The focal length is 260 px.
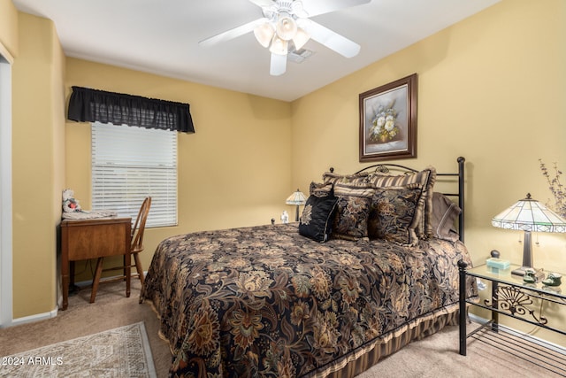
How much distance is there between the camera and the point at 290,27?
1832 millimetres

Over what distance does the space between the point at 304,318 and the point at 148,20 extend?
8.92 feet

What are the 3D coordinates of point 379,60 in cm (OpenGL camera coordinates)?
(112, 148, -304)

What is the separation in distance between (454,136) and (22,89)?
3791mm

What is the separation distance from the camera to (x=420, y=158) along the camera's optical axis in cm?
271

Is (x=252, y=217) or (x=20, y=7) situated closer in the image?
(x=20, y=7)

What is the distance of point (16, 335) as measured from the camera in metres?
2.07

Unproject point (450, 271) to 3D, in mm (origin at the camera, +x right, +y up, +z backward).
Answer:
(1300, -638, -2041)

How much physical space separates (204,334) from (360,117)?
292 cm

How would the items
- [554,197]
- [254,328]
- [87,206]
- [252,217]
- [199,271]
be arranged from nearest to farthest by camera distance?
1. [254,328]
2. [199,271]
3. [554,197]
4. [87,206]
5. [252,217]

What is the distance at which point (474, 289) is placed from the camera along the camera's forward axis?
2148 millimetres

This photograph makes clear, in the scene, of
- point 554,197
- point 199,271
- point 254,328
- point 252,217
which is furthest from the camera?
point 252,217

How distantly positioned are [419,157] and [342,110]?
4.22 feet

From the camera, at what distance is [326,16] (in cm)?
228

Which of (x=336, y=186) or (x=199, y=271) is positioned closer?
(x=199, y=271)

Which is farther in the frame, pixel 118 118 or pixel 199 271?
pixel 118 118

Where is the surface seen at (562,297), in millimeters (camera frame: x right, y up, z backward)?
(1520, -586, -1429)

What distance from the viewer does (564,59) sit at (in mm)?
1802

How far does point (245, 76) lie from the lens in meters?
3.53

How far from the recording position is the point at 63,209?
2705 mm

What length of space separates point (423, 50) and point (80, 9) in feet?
10.3

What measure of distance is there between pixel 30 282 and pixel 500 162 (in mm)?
4074

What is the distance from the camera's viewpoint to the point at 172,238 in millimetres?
2336
